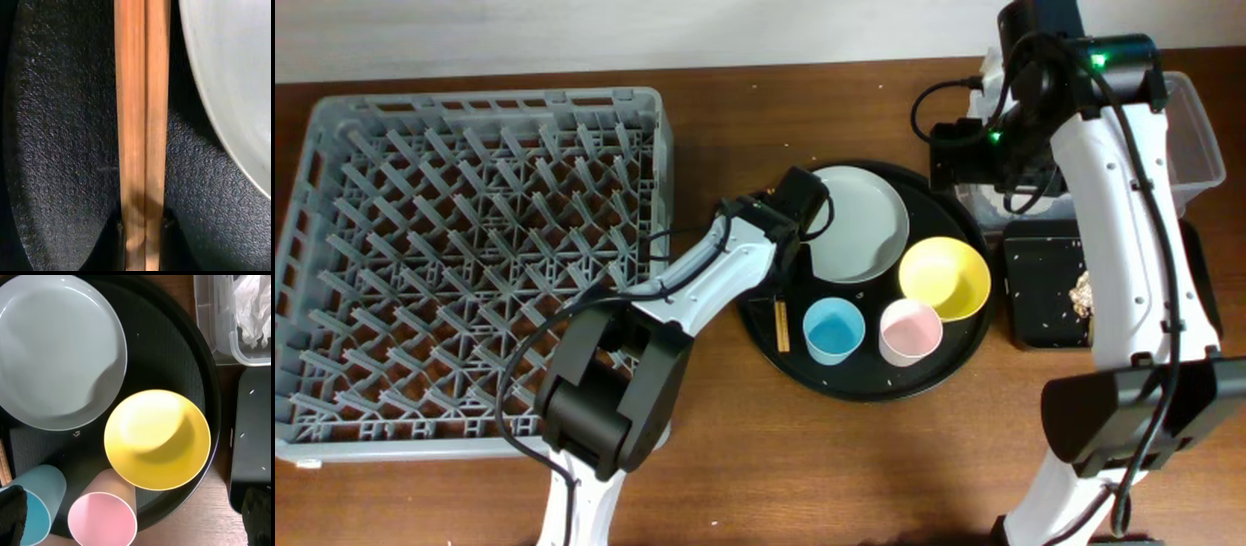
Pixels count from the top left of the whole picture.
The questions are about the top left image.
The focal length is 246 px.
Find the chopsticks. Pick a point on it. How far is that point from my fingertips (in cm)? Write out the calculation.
Where the fingertips would meet: pixel (141, 222), depth ≈ 9.5 cm
Chopsticks: pixel (143, 135), depth ≈ 8.0 cm
Forward = object depth - fingertip depth = 8.0 - 9.5 = -1.5 cm
Right of the fingertips ≈ 0.1 cm
Down from the fingertips ≈ -3.4 cm
Distance = sqrt(forward^2 + right^2 + down^2) = sqrt((-1.5)^2 + 0.1^2 + (-3.4)^2) = 3.7 cm
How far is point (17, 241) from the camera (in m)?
0.096
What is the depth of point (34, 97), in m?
0.081
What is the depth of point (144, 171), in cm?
8.2
